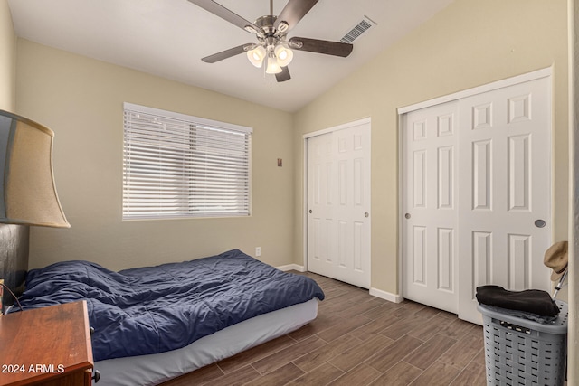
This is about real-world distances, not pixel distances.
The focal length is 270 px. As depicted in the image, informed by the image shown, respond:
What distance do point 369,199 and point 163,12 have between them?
2854mm

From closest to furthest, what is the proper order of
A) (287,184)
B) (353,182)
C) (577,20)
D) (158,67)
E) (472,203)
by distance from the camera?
(577,20) < (472,203) < (158,67) < (353,182) < (287,184)

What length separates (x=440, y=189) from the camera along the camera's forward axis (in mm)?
2768

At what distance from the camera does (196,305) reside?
1.96 m

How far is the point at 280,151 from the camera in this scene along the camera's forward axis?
426 centimetres

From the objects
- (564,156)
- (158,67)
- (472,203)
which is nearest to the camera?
(564,156)

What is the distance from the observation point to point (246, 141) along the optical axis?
3930 millimetres

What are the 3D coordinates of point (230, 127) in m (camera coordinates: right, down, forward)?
(-0.83, -0.92, 3.73)

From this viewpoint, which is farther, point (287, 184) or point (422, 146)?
point (287, 184)

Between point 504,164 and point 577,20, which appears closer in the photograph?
point 577,20

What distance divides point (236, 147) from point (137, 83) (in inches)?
54.7

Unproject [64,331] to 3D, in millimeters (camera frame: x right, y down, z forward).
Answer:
(-825, 508, 979)

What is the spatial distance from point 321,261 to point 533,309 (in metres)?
2.68

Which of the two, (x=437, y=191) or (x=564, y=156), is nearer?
(x=564, y=156)

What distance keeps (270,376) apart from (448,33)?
133 inches

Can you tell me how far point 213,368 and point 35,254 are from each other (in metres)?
2.03

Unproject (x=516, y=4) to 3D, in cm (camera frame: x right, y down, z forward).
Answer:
(189, -157, 223)

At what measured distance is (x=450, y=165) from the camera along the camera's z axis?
2.69 metres

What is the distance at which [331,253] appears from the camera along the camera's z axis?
3842mm

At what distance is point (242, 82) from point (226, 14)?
5.67 ft

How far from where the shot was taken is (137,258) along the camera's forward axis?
2.98 m

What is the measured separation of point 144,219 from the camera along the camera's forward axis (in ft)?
10.00

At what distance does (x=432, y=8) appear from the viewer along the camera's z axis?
264cm
